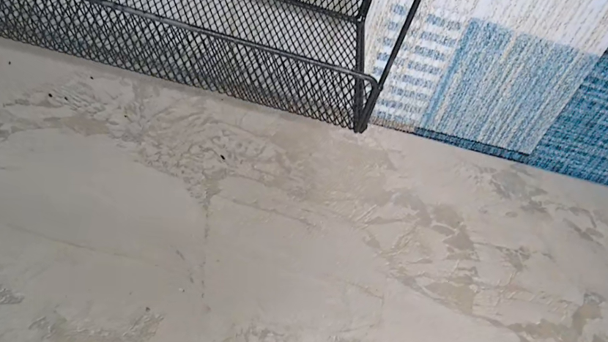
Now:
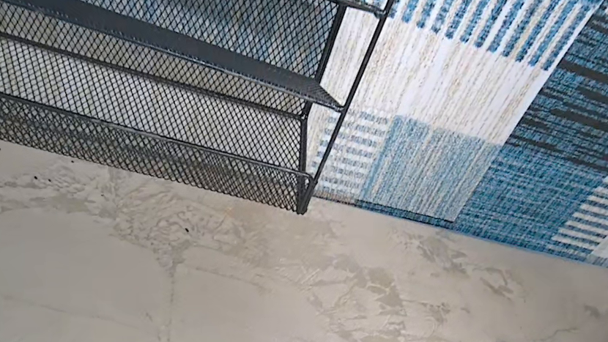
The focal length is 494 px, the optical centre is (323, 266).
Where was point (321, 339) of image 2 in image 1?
[380, 285]
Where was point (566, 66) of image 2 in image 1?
out of view
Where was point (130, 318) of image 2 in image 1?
[158, 256]
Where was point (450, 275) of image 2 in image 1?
[529, 215]
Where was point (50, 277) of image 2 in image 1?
[66, 208]
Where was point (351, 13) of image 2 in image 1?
out of view
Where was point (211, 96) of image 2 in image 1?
out of view
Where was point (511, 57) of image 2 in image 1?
out of view
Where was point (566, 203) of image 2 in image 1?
out of view
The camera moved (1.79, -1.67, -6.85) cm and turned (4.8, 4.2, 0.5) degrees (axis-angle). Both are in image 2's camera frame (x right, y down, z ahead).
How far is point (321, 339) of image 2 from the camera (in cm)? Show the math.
Same point in image 1: (380, 285)
Lens distortion: small
Corrected for the turn = (380, 285) rotated by (-4.8, -4.2, -0.5) degrees = (344, 326)
Shift in x = 344 − 321 = 23 px
Pixels from centre = 344 − 323 = 21 px
Depth = (focal length × move right − pixels from centre × move ahead) / shift = (494 × 1.79 − 21 × (-6.85)) / 23 = (884.26 − (-143.85)) / 23 = 1028.11 / 23 = 44.7 cm
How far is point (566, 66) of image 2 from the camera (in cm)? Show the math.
Same point in image 1: out of view, so can't triangulate
Depth by eye ≈ 47.9 cm
